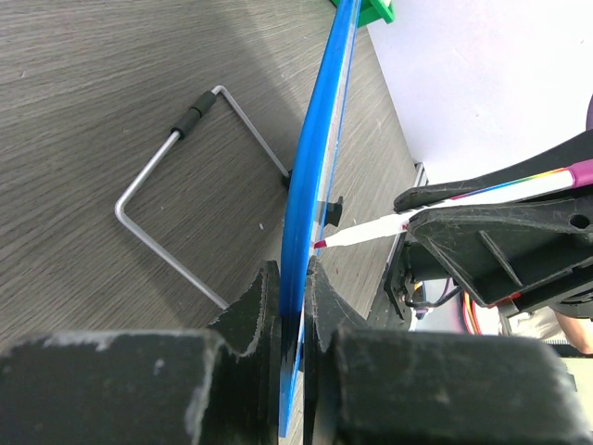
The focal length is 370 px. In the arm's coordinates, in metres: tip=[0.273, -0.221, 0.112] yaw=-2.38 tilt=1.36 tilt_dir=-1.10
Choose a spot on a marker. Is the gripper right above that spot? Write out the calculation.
Marker: pixel (573, 176)
Going straight down, the gripper lands at: (149, 292)
Offset right in the image ≈ 0.095 m
Offset up in the image ≈ 0.049 m
Image right, in the arm's axes = (cos(yaw), sin(yaw)) = (cos(-2.38), sin(-2.38)) = (-0.724, -0.690)
Image up, in the arm's axes = (-sin(yaw), cos(yaw)) = (0.690, -0.724)
Move = offset right · image right + offset up · image up = 0.095 · (-0.724, -0.690) + 0.049 · (0.690, -0.724) = (-0.035, -0.101) m
Target = tip + move = (0.273, -0.221) + (-0.035, -0.101) = (0.238, -0.322) m
Length of the move = √((-0.035)² + (-0.101)²) = 0.107 m
Lined up (within 0.02 m)? 0.107 ≥ 0.02, so no
